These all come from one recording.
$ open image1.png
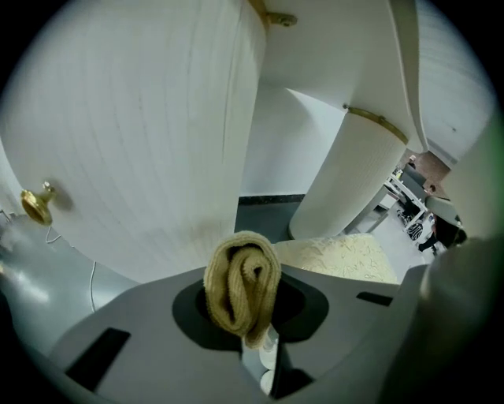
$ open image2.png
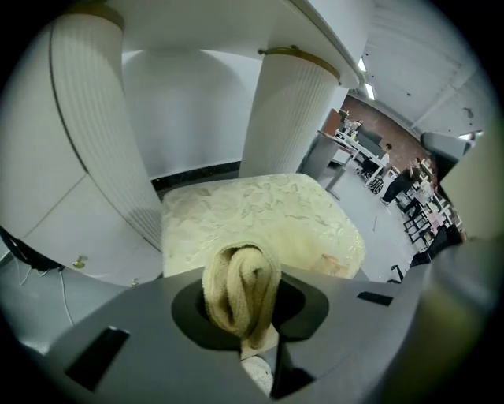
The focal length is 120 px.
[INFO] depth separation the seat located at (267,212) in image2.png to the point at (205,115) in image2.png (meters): 0.33
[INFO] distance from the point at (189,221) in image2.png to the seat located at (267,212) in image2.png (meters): 0.11
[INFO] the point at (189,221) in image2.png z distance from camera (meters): 0.14
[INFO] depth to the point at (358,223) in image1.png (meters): 1.04
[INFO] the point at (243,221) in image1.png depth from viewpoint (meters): 0.75
